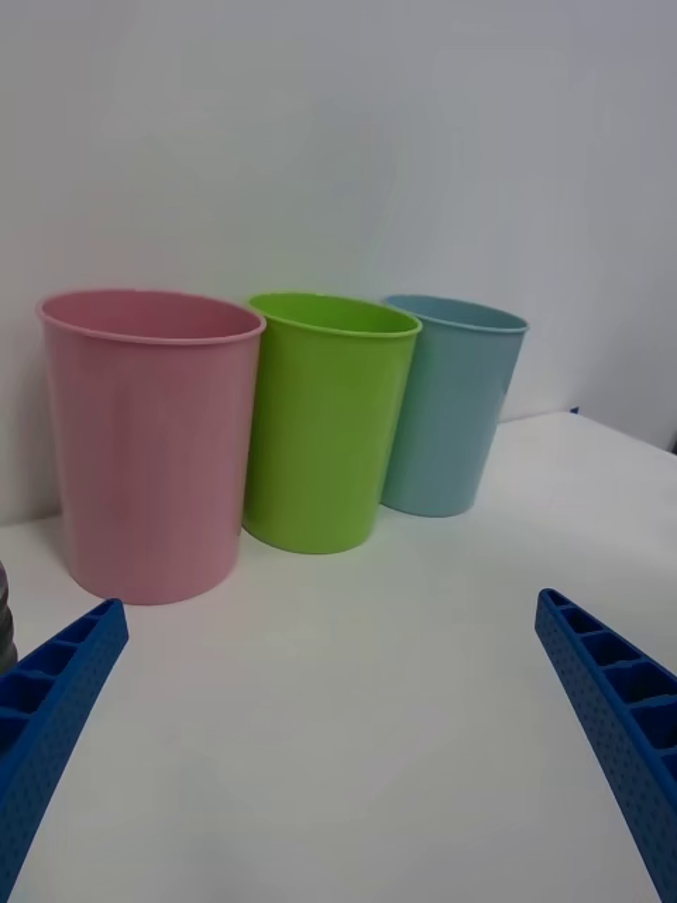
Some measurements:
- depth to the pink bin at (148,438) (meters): 0.381
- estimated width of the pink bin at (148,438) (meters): 0.144
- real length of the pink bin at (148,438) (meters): 0.266
